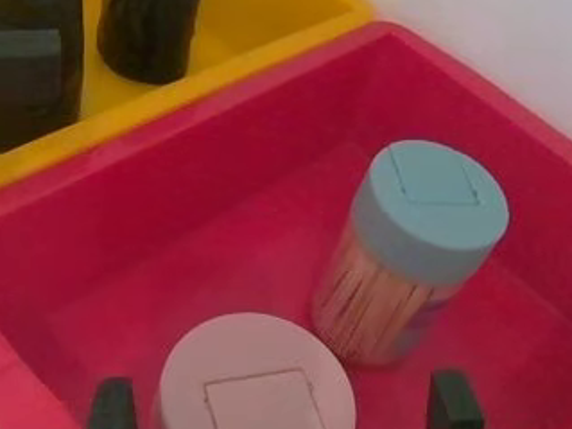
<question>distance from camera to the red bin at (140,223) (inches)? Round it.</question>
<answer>10</answer>
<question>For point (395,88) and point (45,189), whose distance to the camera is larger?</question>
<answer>point (395,88)</answer>
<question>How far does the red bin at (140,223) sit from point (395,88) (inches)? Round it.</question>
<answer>5</answer>
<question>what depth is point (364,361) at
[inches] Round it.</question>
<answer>11</answer>
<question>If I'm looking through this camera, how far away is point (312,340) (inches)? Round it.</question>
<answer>7</answer>
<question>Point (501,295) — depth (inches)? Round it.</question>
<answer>13</answer>
